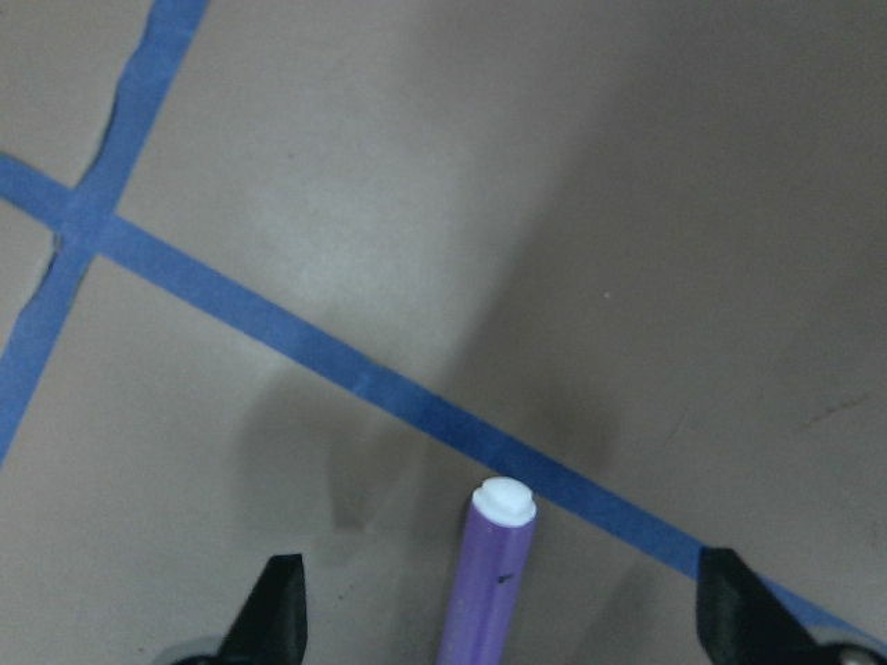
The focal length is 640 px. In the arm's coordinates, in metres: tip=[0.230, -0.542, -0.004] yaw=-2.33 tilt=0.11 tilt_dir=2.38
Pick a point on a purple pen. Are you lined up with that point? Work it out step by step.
Purple pen: at (488, 589)
Spot straight below the gripper: (497, 565)
Offset right in the image ≈ -0.002 m
Offset up in the image ≈ -0.001 m
Image right, in the arm's axes = (cos(yaw), sin(yaw)) = (cos(-2.33), sin(-2.33)) = (-0.688, -0.725)
Image up, in the arm's axes = (-sin(yaw), cos(yaw)) = (0.725, -0.688)
Move = offset right × image right + offset up × image up = -0.002 × (-0.688, -0.725) + (-0.001) × (0.725, -0.688) = (0.001, 0.002) m
Goal = tip + move = (0.230, -0.542) + (0.001, 0.002) = (0.231, -0.540) m
Distance to move = √(0.001² + 0.002²) = 0.002 m
Lined up (within 0.02 m)? 0.002 < 0.02, so yes
